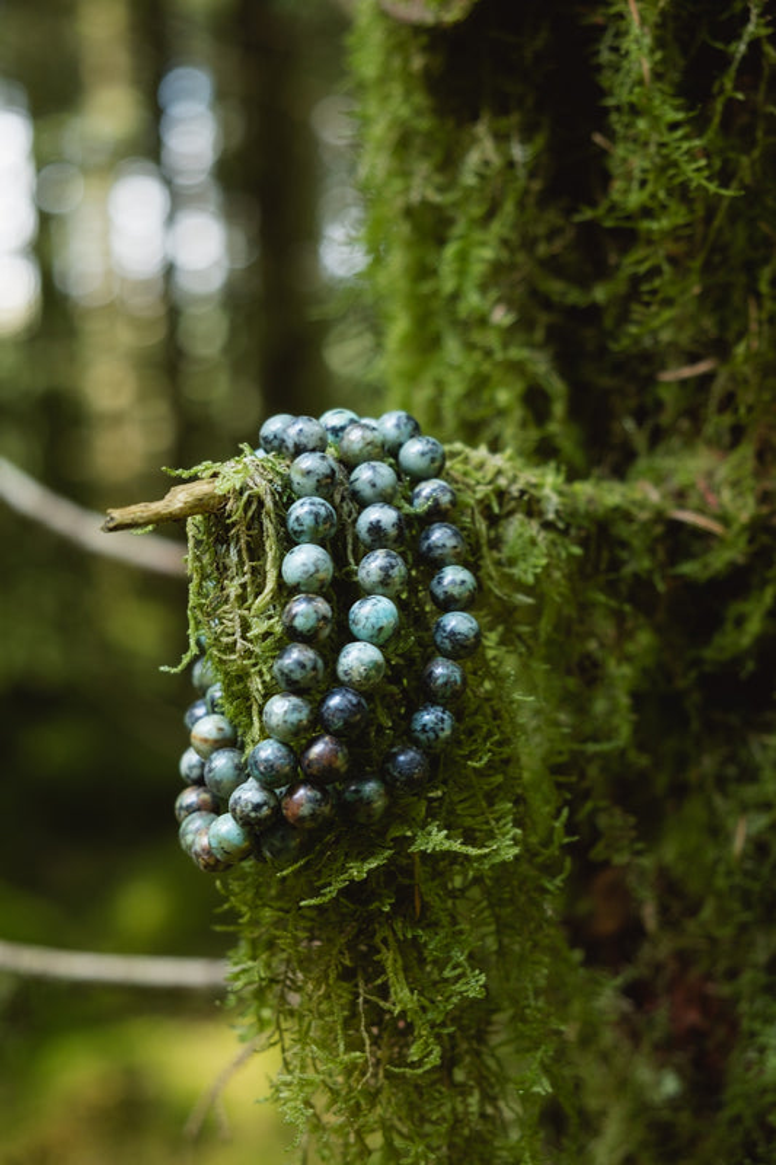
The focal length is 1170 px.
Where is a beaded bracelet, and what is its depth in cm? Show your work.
Position in the image: (293, 740)
Opposite edges: (267, 858), (411, 417)
Apparent size = √((411 − 267)² + (858 − 417)²) = 464 px
Actual size ≈ 7.3 cm
Depth = focal length × actual size ÷ apparent size = 1170 × 7.3 ÷ 464 = 18.4 cm
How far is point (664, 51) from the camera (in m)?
0.23
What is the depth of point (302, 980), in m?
0.20
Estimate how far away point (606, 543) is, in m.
0.24
